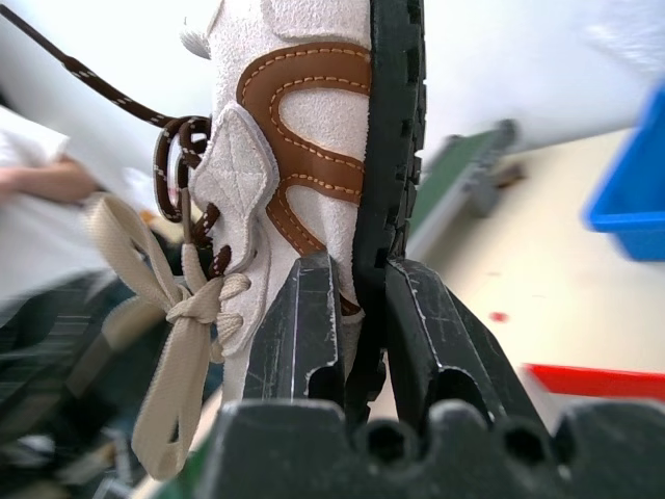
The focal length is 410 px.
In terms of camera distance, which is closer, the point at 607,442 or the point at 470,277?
the point at 607,442

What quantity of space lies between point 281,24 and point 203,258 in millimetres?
70

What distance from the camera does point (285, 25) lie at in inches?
3.65

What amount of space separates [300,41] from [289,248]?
5.0 cm

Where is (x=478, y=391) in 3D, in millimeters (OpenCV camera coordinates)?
(23, 21, 62)

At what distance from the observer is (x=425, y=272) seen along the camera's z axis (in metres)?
0.086

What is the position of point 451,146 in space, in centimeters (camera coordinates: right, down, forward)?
(18.7, -15.6, 62.2)

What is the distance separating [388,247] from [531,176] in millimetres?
515

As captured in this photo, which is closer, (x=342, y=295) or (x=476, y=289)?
(x=342, y=295)

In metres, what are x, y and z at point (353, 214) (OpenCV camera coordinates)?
(0.006, -0.008, 0.099)

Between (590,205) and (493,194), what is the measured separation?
0.207m

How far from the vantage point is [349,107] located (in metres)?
0.093

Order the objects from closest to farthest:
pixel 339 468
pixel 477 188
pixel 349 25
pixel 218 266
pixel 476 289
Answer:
pixel 339 468 < pixel 349 25 < pixel 218 266 < pixel 476 289 < pixel 477 188

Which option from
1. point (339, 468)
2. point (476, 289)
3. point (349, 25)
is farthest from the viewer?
point (476, 289)

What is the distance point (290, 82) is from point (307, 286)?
49 millimetres

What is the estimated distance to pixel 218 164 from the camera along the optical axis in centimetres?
10.7

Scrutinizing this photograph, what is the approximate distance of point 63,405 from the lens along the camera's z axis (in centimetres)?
12.6

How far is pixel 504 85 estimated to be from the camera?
21.91 inches

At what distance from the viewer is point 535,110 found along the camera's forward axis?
1.810 ft

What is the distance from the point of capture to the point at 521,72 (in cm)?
52.9

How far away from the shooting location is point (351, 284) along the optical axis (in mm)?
100
